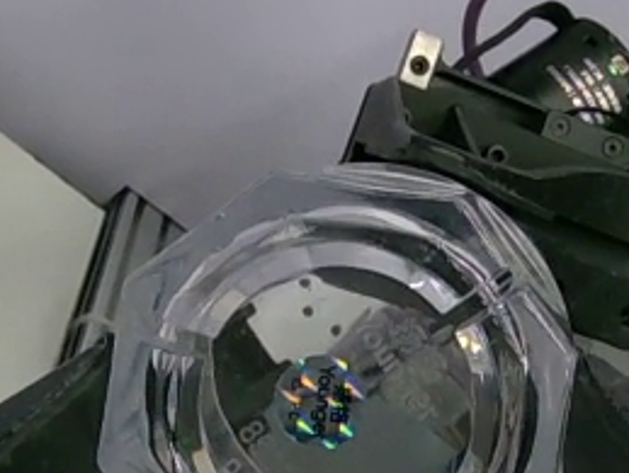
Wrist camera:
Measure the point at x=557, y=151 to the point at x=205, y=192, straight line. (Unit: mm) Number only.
625
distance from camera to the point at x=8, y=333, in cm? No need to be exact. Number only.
67
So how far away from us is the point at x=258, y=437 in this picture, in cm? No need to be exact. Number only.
13
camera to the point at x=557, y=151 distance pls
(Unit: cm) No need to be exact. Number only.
28
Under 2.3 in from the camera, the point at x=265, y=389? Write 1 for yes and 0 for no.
0
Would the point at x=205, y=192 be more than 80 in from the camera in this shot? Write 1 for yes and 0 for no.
0
